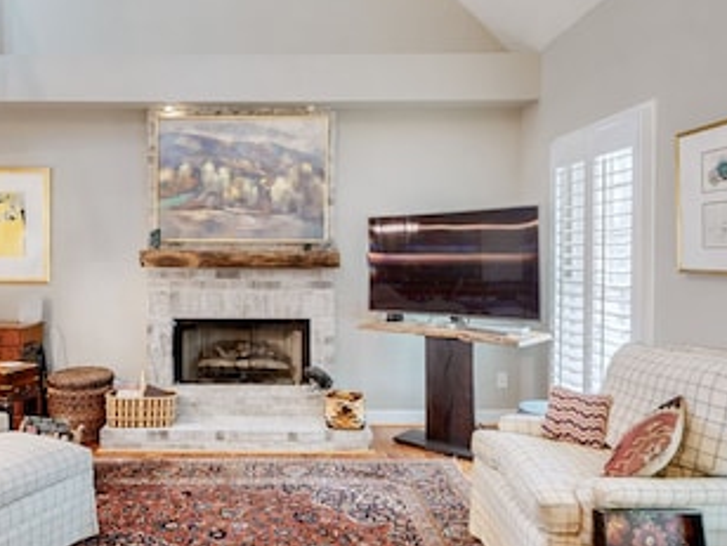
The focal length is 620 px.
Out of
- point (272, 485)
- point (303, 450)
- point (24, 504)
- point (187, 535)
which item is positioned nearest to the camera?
point (24, 504)

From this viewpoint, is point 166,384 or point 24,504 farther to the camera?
point 166,384

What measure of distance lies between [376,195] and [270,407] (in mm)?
1785

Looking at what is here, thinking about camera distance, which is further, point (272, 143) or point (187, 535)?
point (272, 143)

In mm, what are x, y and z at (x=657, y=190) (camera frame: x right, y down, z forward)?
(1393, -408, 3254)

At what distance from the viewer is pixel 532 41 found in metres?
4.42

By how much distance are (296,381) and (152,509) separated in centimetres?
183

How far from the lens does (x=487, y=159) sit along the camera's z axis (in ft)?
16.0

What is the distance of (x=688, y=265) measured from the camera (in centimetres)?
301

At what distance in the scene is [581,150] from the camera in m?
3.95

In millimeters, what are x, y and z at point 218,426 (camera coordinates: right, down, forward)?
(-1029, 1060, 4211)

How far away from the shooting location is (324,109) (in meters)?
4.58

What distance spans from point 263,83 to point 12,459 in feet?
9.69

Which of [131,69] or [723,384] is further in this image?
[131,69]

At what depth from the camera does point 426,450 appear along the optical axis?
424 centimetres

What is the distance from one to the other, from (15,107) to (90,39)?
772mm

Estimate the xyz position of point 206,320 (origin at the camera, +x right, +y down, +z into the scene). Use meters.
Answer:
(-1.22, 0.36, 4.60)

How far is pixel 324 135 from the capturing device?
4598mm

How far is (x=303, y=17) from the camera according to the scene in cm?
455

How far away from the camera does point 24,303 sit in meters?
4.38

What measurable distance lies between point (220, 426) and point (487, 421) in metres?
2.00

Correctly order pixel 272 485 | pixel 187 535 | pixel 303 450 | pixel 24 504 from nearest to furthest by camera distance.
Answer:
pixel 24 504 < pixel 187 535 < pixel 272 485 < pixel 303 450

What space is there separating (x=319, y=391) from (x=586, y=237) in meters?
2.04
